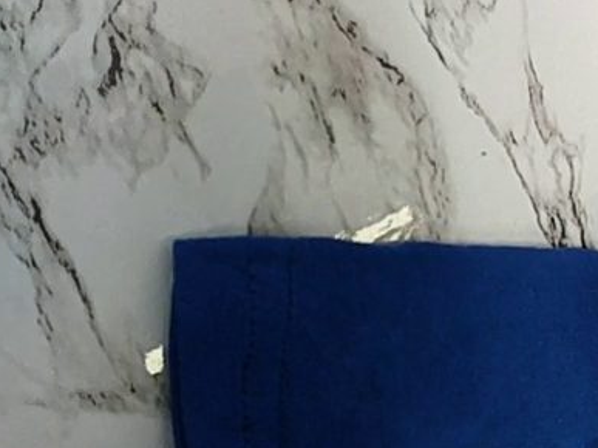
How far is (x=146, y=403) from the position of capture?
0.083 m

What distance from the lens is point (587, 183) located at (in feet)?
0.399

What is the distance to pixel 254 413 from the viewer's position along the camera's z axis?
0.087 meters

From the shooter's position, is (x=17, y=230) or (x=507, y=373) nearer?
(x=17, y=230)

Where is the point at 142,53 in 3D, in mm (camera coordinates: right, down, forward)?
(-27, -29, 83)

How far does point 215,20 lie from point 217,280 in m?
0.045

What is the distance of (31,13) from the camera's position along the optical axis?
0.076 meters

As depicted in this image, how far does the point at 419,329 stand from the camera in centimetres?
9.9

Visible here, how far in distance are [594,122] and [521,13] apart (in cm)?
3.6

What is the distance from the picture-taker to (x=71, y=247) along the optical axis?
7.9 cm

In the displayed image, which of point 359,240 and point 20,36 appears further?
point 359,240

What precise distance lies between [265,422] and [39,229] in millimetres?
50

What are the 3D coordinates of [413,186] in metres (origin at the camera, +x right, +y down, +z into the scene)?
(0.023, -0.008, 0.102)

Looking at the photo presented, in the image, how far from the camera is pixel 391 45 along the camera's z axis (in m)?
0.100

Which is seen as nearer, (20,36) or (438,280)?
(20,36)

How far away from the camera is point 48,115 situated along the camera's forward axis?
3.06 inches

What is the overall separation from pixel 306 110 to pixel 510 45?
2.19 inches

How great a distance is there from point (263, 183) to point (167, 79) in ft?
0.080

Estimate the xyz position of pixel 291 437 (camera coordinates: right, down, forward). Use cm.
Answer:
(-0.2, 3.9, 8.9)

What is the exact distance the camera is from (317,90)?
0.094 metres

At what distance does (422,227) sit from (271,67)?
0.141ft
